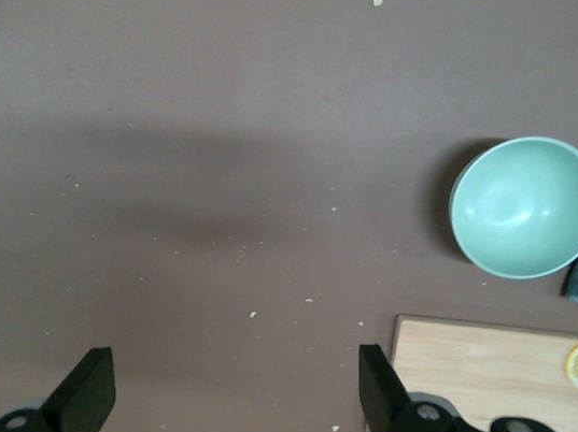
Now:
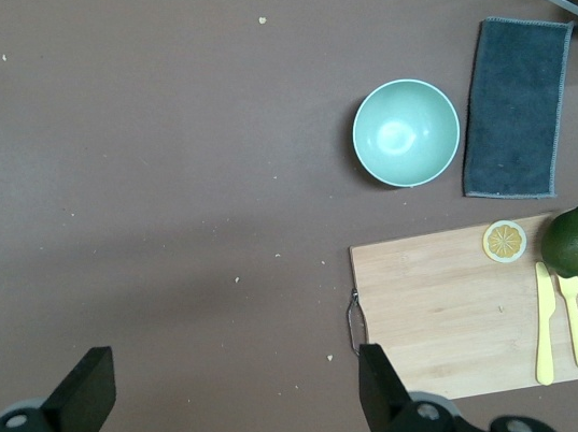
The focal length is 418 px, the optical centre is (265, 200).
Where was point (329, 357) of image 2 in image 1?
[335, 427]
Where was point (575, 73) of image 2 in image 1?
out of view
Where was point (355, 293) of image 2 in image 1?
hidden
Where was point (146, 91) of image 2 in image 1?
[202, 56]
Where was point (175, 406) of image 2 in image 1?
[146, 427]
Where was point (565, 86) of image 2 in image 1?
out of view
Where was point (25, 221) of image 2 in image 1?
[19, 177]
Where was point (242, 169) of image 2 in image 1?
[296, 187]
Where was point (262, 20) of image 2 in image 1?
[377, 2]
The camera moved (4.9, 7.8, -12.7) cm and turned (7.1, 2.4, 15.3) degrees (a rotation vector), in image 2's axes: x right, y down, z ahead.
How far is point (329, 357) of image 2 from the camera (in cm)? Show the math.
Same point in image 1: (335, 427)
Lens distortion: small
With the camera's turn undone = (335, 427) rotated by (-7.1, -2.4, -15.3) degrees = (390, 469)
Shift in y = 469 - 357 = 112 px
Pixels from centre = 469 - 200 = 269 px
Depth = (focal length * move down - pixels from centre * move ahead) / shift = (418 * 7.8 - 269 * (-12.7)) / 112 = (3260.4 - (-3416.3)) / 112 = 6676.7 / 112 = 59.6 cm
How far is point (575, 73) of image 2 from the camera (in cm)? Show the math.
Same point in image 1: out of view, so can't triangulate
Depth by eye: about 56.2 cm
